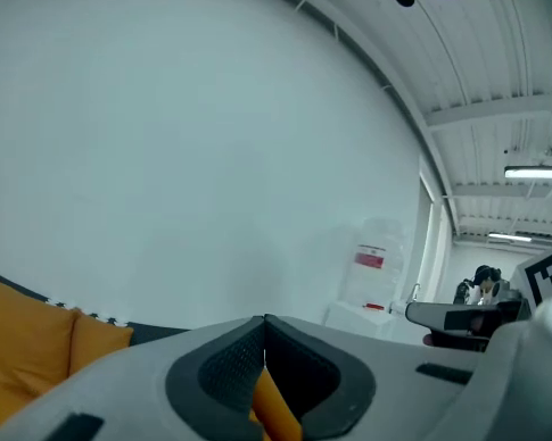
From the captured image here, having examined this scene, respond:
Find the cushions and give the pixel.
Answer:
(15, 338)

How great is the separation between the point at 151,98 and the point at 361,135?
1.145m

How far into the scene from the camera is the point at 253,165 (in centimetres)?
65.0

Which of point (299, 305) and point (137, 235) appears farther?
point (299, 305)

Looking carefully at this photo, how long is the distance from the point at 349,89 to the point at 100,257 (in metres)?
1.584

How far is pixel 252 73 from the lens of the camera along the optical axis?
62.9cm

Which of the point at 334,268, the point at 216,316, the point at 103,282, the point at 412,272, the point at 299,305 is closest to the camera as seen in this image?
the point at 103,282

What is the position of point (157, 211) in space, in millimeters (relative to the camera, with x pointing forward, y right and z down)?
(479, -380, -32)

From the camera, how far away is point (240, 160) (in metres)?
0.623

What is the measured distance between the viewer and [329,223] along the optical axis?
2.867 ft

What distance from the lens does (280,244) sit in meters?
0.726

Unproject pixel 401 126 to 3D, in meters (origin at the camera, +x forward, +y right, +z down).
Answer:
(1.426, 1.249, -0.930)

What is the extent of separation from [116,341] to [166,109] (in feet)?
2.466

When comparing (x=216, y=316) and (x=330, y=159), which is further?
(x=330, y=159)

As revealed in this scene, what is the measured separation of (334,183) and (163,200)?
78.8 centimetres

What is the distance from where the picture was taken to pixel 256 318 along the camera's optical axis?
9.9 cm

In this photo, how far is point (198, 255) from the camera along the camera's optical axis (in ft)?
1.809

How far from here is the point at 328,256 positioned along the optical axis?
2.889 ft
